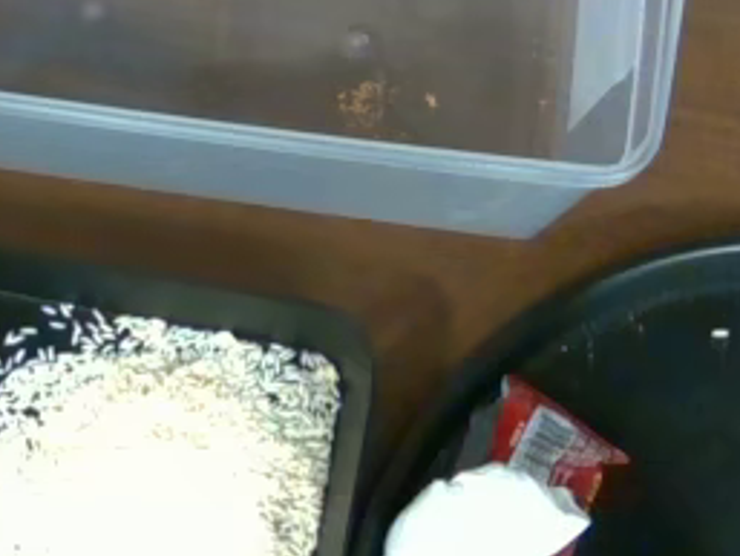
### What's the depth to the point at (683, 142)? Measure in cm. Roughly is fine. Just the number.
43

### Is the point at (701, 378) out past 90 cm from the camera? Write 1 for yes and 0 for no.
0

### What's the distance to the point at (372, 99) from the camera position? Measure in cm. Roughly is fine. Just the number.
41

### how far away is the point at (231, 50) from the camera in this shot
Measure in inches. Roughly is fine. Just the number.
16

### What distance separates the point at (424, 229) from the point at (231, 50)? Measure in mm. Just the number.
116

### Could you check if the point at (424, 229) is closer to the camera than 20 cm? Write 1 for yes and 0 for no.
0

